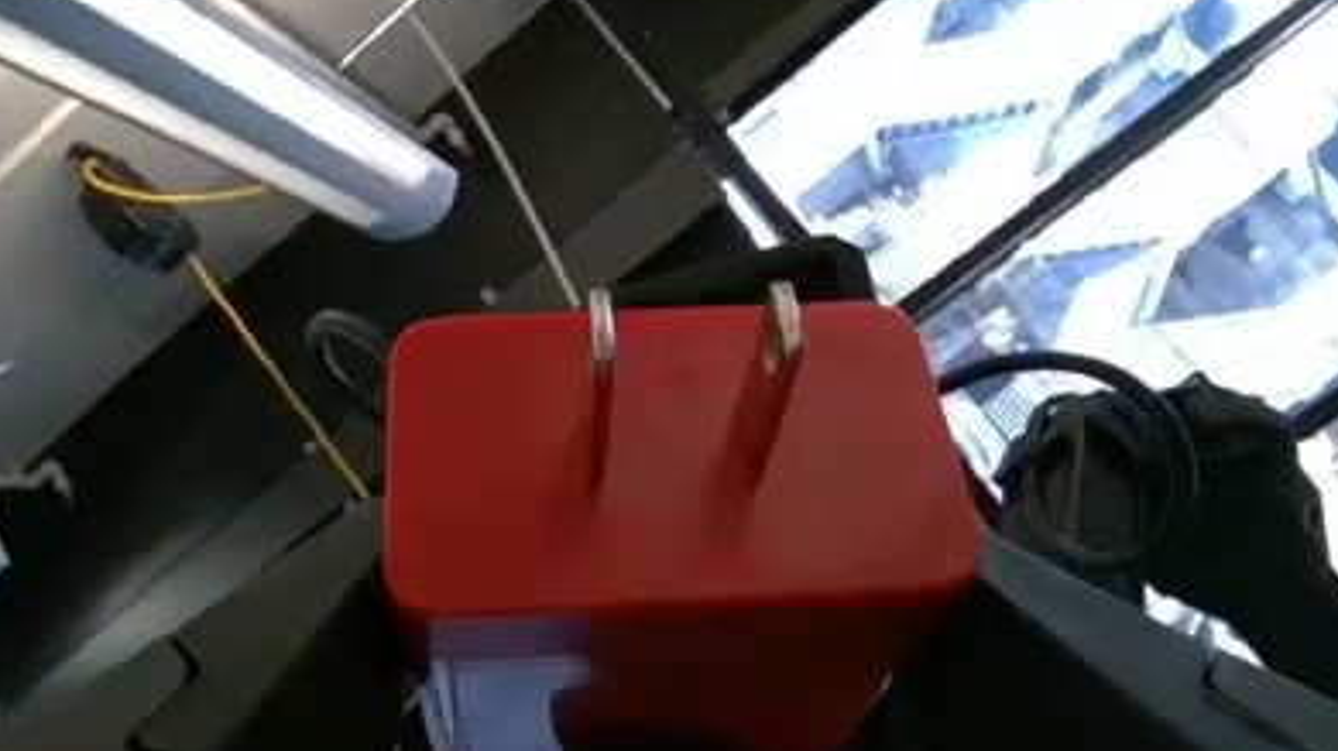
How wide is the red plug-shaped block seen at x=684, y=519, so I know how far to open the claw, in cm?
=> Around 4.6 cm
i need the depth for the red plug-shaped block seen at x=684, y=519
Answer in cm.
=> Around 8.8 cm
